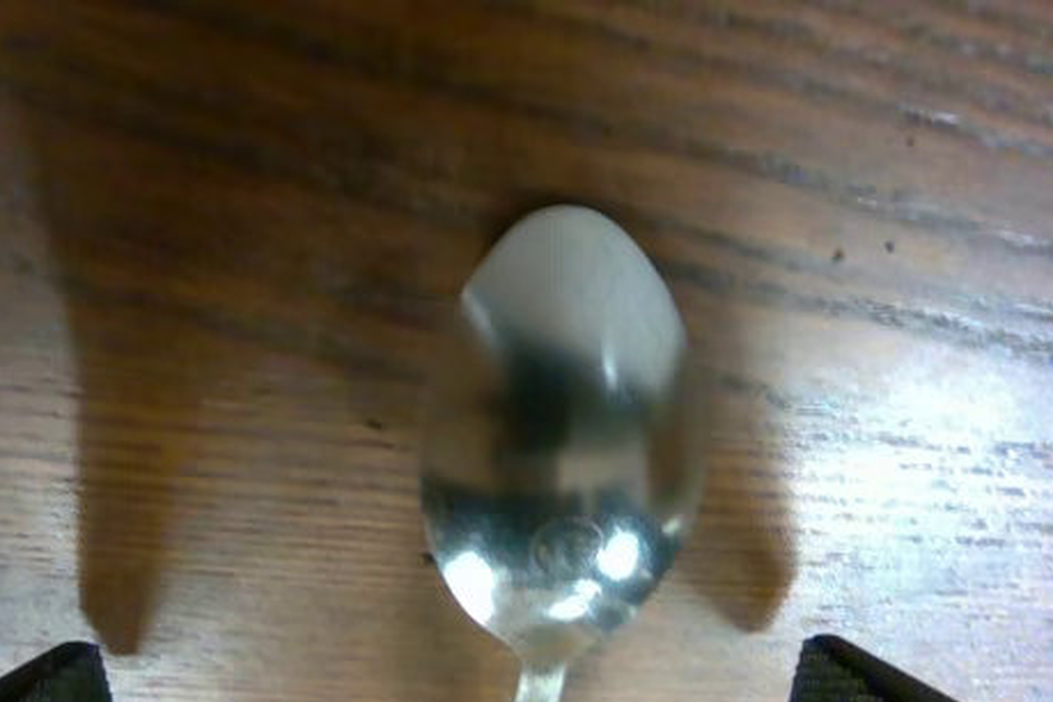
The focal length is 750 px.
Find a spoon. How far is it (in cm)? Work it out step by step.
Location: (558, 446)
Opposite edges: (425, 516), (691, 516)
Span in pixels = 691 - 425 = 266 px
True span ~ 2.6 cm
Depth = focal length * true span / span in pixels = 750 * 2.6 / 266 = 7.3 cm
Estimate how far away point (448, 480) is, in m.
0.07
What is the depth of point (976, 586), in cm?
9.7
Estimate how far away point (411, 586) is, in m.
0.09
